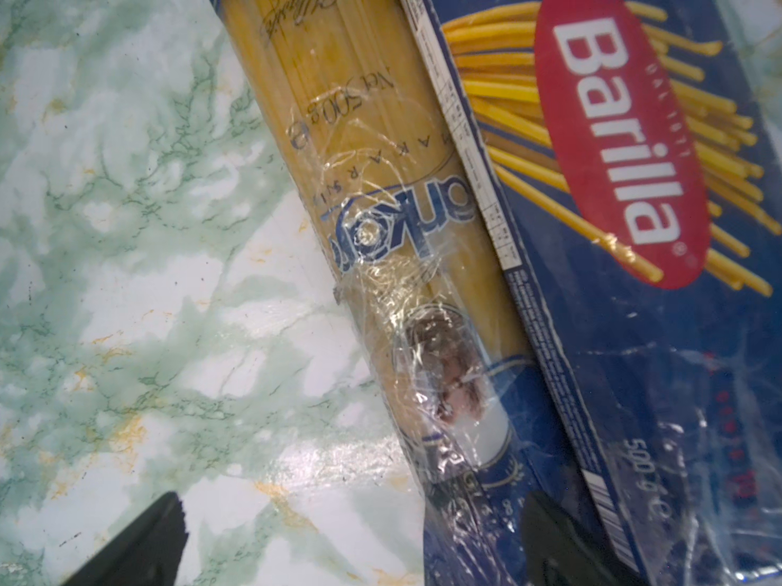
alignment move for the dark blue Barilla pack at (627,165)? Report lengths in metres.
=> right 0.075 metres and up 0.078 metres
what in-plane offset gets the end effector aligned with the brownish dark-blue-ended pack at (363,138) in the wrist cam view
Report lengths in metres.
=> right 0.006 metres and up 0.083 metres
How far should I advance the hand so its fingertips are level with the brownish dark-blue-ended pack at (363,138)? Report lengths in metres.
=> ~0.070 metres
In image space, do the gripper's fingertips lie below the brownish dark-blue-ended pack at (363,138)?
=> yes
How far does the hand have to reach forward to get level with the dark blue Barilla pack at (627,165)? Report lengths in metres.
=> ~0.038 metres
